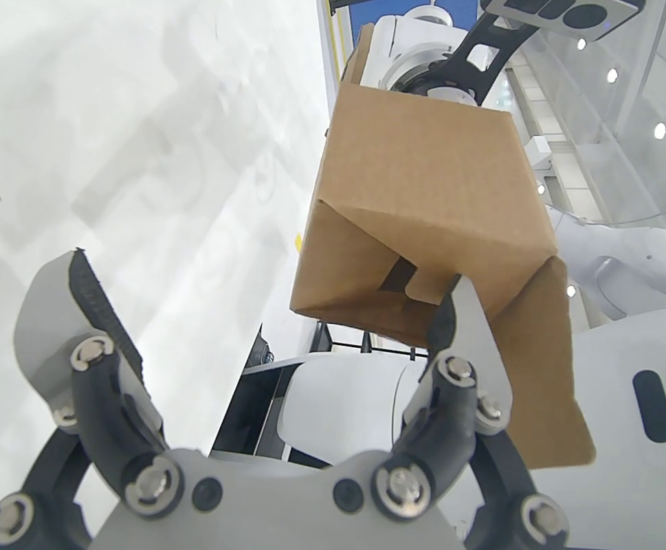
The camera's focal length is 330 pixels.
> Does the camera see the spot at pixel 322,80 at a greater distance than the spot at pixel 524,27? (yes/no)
yes
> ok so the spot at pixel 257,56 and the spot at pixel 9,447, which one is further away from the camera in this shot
the spot at pixel 257,56
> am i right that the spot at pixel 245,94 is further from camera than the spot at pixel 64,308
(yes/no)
yes
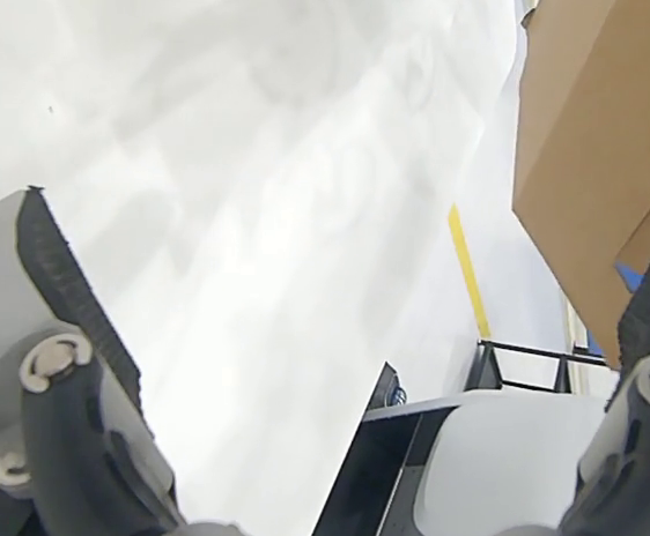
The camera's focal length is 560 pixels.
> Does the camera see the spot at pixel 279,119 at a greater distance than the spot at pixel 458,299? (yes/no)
no
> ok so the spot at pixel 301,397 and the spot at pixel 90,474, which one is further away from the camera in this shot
the spot at pixel 301,397
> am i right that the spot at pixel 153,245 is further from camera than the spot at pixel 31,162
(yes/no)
yes
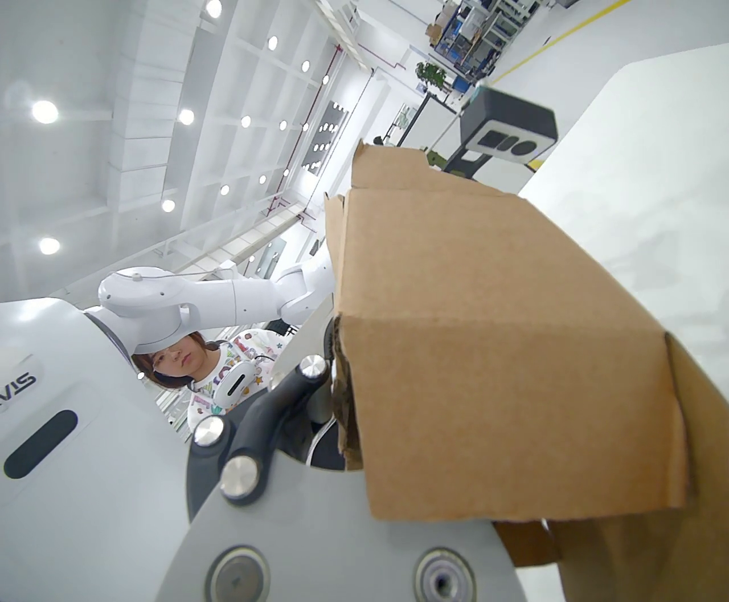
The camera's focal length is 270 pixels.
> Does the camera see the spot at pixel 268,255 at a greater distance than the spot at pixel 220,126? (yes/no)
yes
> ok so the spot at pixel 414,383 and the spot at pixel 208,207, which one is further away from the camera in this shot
the spot at pixel 208,207
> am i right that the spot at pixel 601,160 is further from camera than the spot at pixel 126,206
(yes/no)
no
